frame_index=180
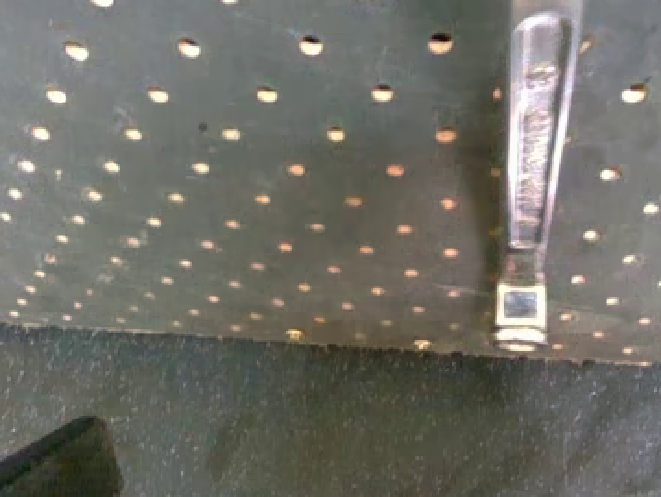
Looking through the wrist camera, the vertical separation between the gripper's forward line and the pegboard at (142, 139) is 2.8 centimeters up.
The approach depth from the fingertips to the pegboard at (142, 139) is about 7.3 centimeters.
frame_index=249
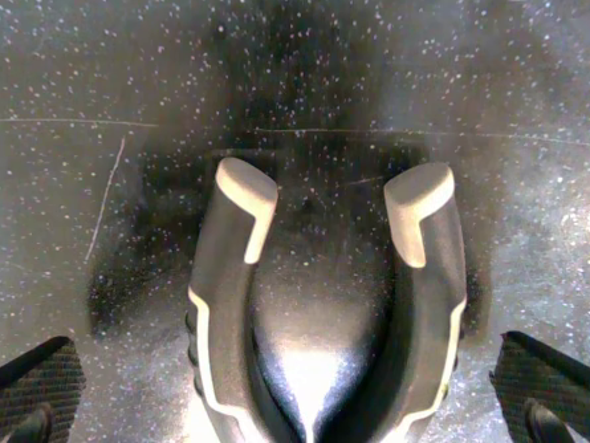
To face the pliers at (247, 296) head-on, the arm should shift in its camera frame up.
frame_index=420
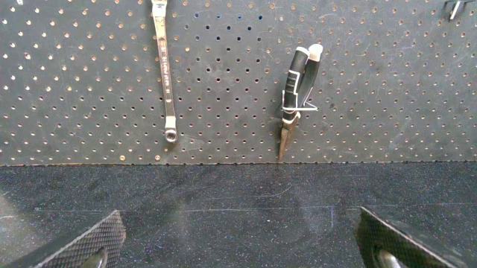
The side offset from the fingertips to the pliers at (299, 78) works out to 6.3 centimeters right.
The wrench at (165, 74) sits 25.1 centimeters from the gripper's fingertips.
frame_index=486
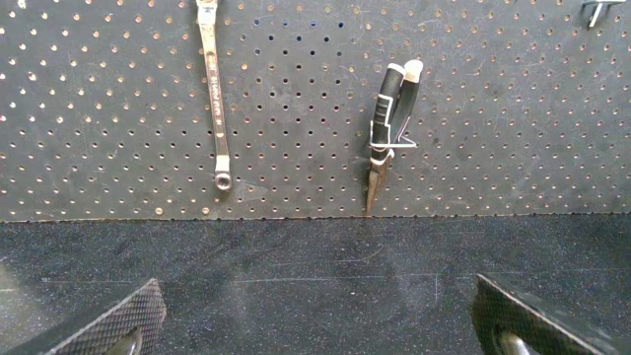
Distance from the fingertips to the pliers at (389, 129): 25.3 centimeters.
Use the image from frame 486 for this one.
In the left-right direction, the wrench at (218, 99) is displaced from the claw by 10.1 centimeters left.
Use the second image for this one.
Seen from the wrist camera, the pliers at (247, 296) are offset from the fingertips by 0.6 centimeters left.
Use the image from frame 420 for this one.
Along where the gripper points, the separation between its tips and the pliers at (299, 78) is 21.7 centimeters.
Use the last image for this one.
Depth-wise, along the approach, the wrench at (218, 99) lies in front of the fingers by 23.0 centimeters.
